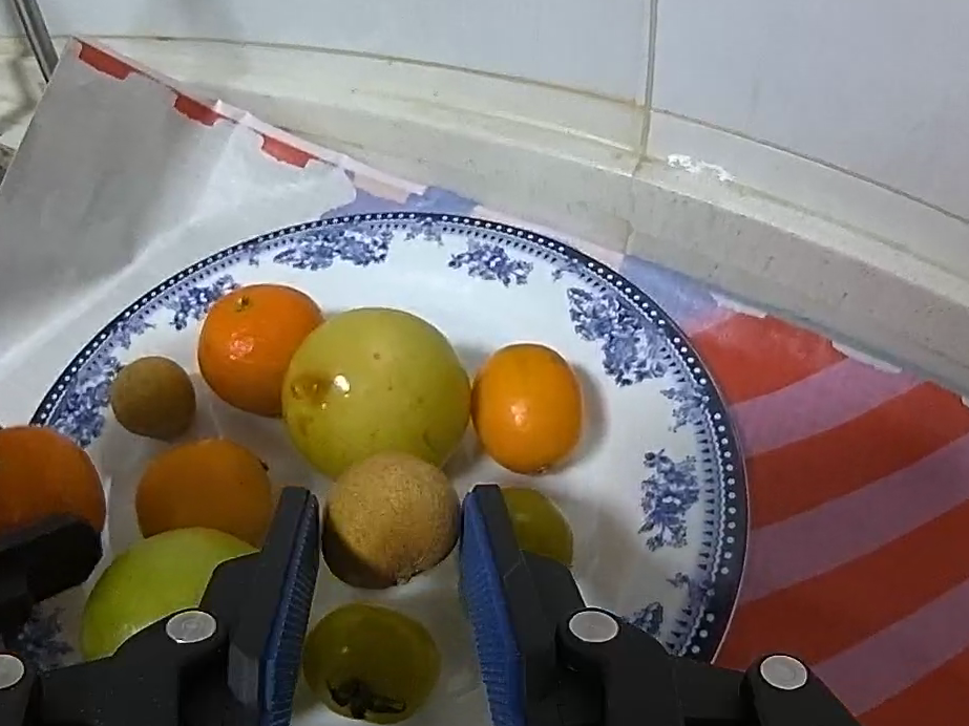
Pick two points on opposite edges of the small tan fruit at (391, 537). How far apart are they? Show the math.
Physical size ≈ 2.5 cm
Edge pixels: (391, 452), (391, 585)
Size in the image = 585 - 452 = 133 px
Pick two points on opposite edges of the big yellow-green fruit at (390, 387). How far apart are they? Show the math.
Physical size ≈ 4.6 cm
Edge pixels: (283, 401), (468, 378)
Size in the image = sqrt((468 - 283)^2 + (401 - 378)^2) = 186 px
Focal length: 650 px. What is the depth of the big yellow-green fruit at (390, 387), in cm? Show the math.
Distance = focal length * physical size / size in the image = 650 * 4.6 / 186 = 16.1 cm
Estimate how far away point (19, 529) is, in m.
0.117
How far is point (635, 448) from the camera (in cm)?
16.8
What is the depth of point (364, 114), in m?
0.260
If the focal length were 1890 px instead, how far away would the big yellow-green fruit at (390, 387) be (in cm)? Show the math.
Distance = focal length * physical size / size in the image = 1890 * 4.6 / 186 = 46.7 cm
